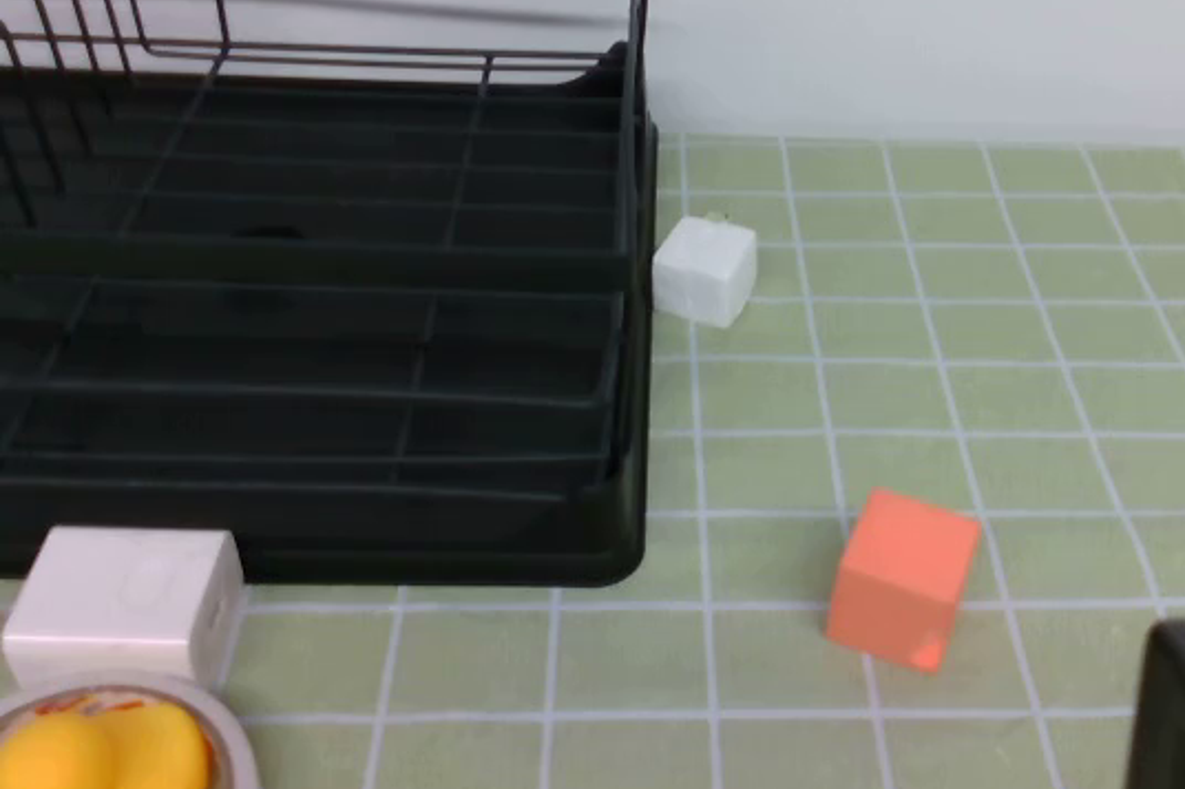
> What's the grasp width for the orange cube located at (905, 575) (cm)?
3.5
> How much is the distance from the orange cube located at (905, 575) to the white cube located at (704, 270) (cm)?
17.1
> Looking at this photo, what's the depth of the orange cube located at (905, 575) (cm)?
38.6
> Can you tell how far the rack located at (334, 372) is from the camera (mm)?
463
